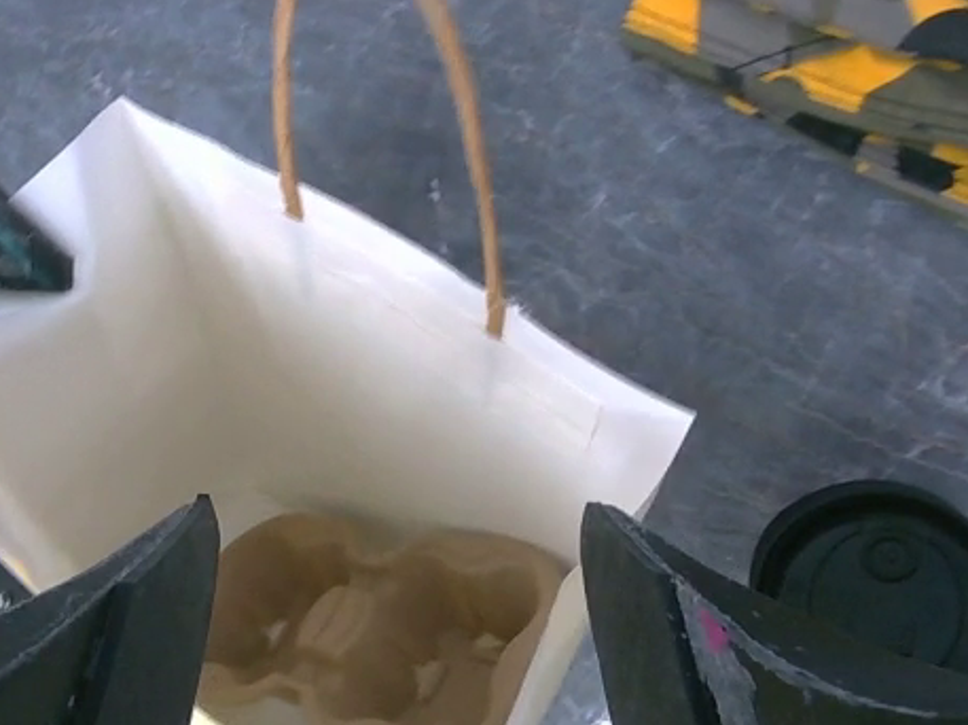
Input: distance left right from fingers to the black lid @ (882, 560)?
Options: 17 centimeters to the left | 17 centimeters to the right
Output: 17 centimeters to the right
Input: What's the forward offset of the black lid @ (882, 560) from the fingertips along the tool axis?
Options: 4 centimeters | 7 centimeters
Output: 7 centimeters
